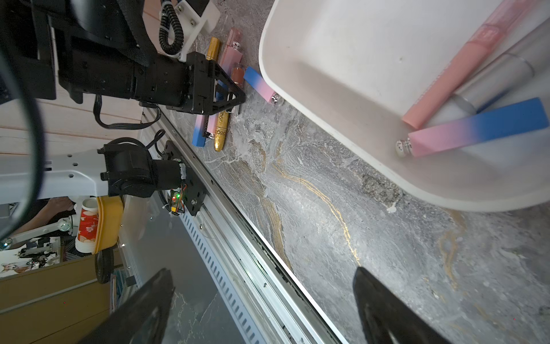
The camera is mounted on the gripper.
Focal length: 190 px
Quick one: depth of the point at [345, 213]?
about 22.0 centimetres

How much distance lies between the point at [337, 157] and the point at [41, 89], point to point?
about 28.4 centimetres

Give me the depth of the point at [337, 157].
about 22.6 centimetres

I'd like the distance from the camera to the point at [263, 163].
about 29.8 centimetres

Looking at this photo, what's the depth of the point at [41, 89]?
about 16.2 centimetres

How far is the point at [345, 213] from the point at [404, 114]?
about 11.1 centimetres

